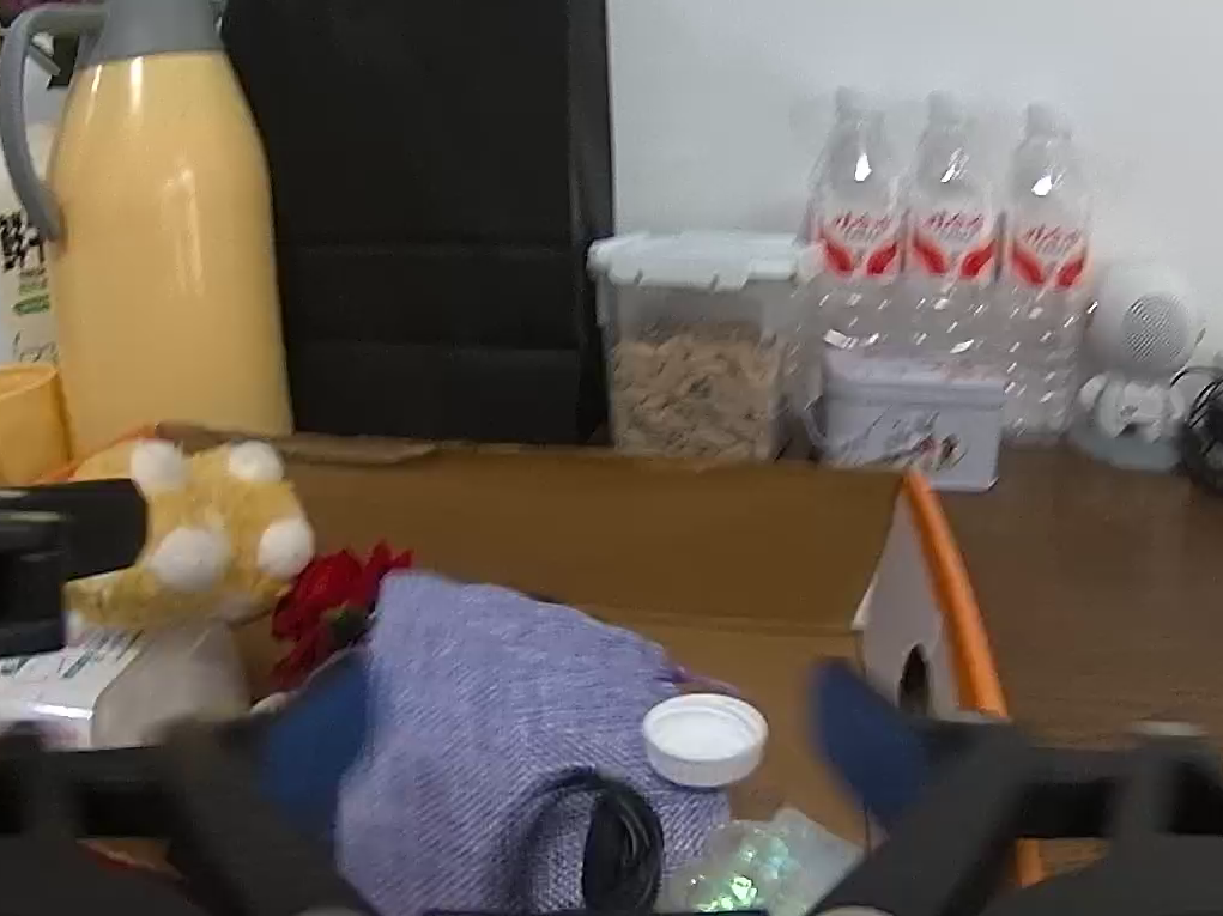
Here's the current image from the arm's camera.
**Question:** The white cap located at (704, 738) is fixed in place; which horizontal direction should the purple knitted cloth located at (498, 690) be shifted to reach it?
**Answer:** right

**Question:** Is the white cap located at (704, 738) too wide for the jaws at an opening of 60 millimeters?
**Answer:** No.

